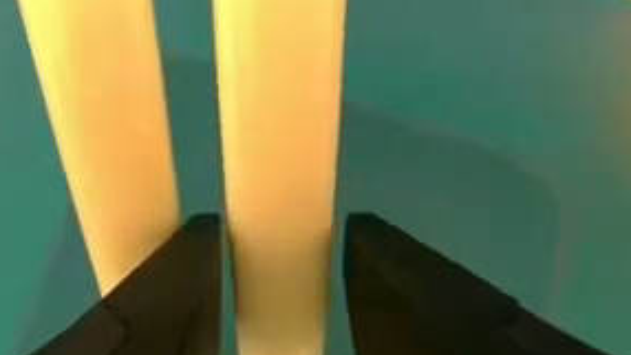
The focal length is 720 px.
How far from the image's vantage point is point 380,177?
16.0 cm

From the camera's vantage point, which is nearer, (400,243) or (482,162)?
(400,243)

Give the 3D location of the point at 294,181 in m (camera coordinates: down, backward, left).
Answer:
(0.000, -0.087, 0.003)

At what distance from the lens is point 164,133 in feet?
0.290

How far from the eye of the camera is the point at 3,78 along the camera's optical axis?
0.502ft

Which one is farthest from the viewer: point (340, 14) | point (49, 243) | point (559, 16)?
point (559, 16)

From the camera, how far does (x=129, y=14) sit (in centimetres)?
8.0

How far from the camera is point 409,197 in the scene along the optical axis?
0.526ft

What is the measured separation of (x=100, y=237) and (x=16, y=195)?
69 mm

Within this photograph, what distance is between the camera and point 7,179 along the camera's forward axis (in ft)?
0.491

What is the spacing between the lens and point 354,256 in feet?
0.333

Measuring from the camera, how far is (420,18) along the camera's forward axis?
168mm

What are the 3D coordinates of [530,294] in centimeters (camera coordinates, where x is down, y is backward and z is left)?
(2.4, -16.2, -4.5)

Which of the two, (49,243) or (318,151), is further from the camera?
(49,243)

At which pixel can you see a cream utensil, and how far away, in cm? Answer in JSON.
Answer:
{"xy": [274, 89], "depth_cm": 8.1}

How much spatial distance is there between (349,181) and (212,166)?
3.0 centimetres

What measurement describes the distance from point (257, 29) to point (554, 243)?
0.107 meters
